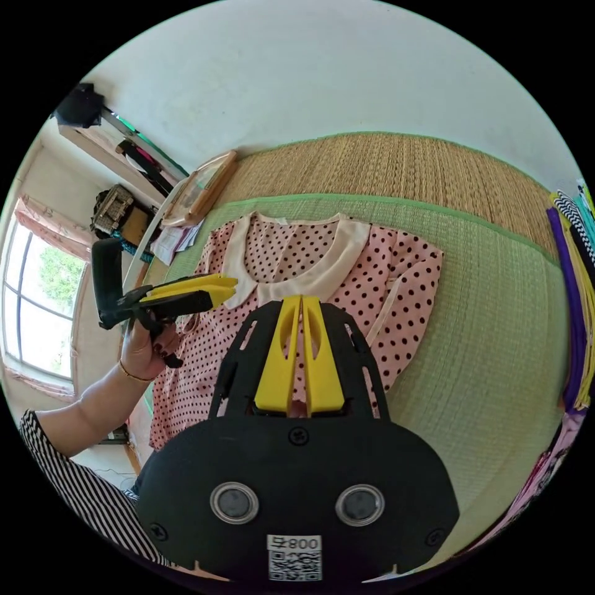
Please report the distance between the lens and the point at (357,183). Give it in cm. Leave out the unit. 31.1
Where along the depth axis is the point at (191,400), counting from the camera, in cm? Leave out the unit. 34.1
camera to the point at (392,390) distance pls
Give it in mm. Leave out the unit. 199
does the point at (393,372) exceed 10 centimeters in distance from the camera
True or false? true
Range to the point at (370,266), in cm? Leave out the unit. 24.9
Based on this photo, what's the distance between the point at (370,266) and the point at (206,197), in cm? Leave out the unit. 62.6
